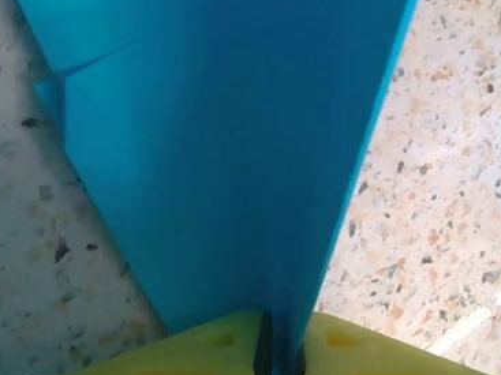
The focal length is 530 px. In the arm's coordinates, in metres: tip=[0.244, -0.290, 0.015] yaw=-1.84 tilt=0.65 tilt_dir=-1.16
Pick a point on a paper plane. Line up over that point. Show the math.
Paper plane: at (234, 19)
Going straight down, the gripper lands at: (280, 336)
Gap right in the image ~ -0.009 m
Gap up in the image ~ 0.054 m
Image right, in the arm's axes = (cos(yaw), sin(yaw)) = (cos(-1.84), sin(-1.84)) = (-0.266, -0.964)
Image up, in the arm's axes = (-sin(yaw), cos(yaw)) = (0.964, -0.266)
Move = gap right * image right + gap up * image up = -0.009 * (-0.266, -0.964) + 0.054 * (0.964, -0.266) = (0.054, -0.006) m
New position = tip + move = (0.244, -0.290) + (0.054, -0.006) = (0.298, -0.296) m
Distance to move = sqrt(0.054**2 + (-0.006)**2) = 0.054 m
Lined up before moving (within 0.02 m)? 0.054 >= 0.02, so no
